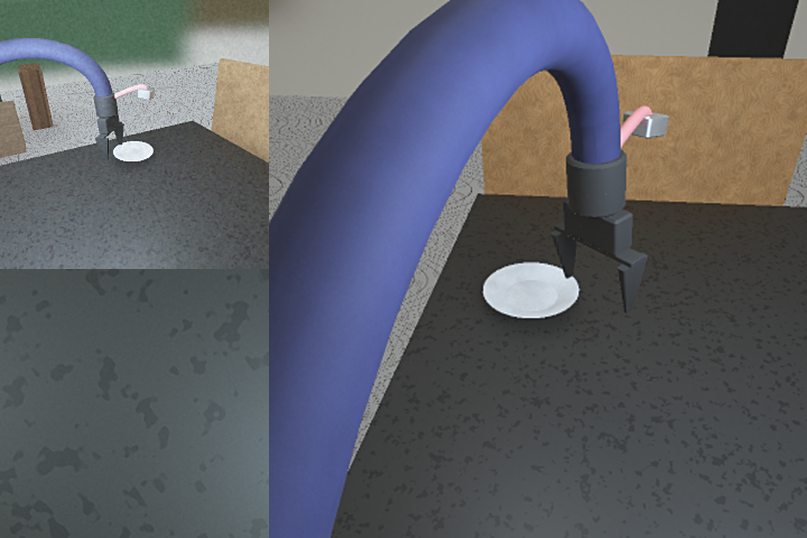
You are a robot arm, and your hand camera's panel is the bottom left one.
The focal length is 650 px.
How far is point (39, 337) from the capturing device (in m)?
0.253

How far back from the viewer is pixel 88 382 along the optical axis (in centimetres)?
25.8

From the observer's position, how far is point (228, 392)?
0.270m

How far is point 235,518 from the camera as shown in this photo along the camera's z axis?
10.83 inches

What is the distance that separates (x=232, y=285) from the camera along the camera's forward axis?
0.266 metres

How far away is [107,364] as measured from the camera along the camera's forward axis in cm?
25.9
